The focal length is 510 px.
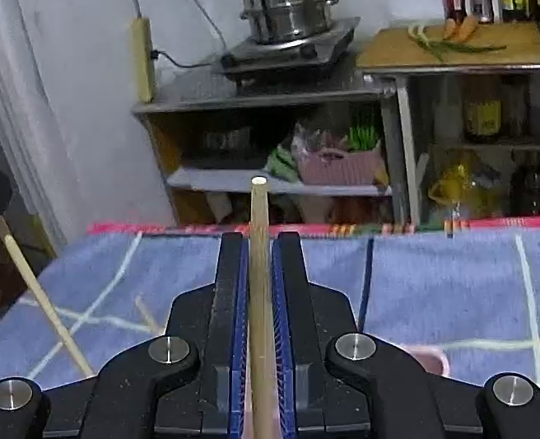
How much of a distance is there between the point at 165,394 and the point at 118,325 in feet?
1.668

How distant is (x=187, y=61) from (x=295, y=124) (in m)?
0.467

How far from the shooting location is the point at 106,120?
4.302 feet

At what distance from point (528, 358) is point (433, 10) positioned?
1.264 metres

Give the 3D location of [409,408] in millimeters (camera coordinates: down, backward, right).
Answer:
(30, -72, 21)

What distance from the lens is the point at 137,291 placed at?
1.965 feet

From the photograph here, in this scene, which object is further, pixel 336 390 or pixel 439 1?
pixel 439 1

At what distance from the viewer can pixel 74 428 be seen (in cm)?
7.0

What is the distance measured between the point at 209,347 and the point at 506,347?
0.405 m

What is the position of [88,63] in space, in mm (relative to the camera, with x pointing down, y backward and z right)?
(-396, -1219, -477)

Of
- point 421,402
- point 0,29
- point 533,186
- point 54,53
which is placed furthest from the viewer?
point 533,186

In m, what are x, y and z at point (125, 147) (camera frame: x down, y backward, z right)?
(-0.198, -1.388, -0.410)

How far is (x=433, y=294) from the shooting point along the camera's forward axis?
49.1 centimetres

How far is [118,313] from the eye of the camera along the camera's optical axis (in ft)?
1.876

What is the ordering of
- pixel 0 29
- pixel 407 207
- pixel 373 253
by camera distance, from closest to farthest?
pixel 373 253, pixel 0 29, pixel 407 207

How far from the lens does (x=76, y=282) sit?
637 mm

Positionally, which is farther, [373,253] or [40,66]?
[40,66]

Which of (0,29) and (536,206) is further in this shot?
(536,206)

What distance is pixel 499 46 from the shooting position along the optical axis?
40.74 inches

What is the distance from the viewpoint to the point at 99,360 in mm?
505

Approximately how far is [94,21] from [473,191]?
1198 mm

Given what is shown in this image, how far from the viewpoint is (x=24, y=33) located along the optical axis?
3.467 ft

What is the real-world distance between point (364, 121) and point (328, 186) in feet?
0.641
